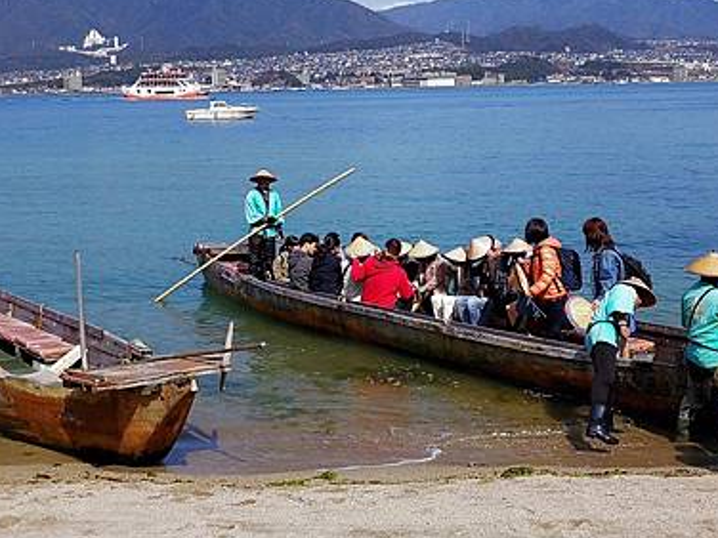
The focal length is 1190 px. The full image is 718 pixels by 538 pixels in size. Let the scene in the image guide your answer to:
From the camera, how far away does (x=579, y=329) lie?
13.2 m

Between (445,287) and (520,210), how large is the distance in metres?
22.9

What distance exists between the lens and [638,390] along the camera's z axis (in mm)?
11723

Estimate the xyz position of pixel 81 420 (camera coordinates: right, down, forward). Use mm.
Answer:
(-2500, 1366, 10706)

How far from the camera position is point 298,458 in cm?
1161

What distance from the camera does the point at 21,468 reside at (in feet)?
35.6

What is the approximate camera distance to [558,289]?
13087 millimetres

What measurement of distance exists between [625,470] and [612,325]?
1.35m

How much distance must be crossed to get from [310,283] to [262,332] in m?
1.09

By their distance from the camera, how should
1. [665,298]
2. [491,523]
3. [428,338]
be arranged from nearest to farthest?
[491,523], [428,338], [665,298]

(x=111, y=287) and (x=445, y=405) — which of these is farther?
(x=111, y=287)

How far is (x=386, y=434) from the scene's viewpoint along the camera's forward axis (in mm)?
12401

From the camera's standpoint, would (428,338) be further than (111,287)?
No

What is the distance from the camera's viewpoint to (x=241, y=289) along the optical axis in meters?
19.2

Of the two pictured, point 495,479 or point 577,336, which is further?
point 577,336

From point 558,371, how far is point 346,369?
3.43 metres

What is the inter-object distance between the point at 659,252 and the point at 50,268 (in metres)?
14.2

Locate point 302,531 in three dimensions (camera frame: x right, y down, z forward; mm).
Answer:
(-379, 1764, 8042)

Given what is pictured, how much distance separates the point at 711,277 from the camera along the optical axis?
9992mm

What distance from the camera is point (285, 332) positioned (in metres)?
17.5

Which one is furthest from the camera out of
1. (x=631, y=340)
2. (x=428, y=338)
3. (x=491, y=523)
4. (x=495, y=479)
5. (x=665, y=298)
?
(x=665, y=298)

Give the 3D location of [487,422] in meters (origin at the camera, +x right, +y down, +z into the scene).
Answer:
(1.36, 1.62, 12.59)

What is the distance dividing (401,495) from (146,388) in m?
2.47
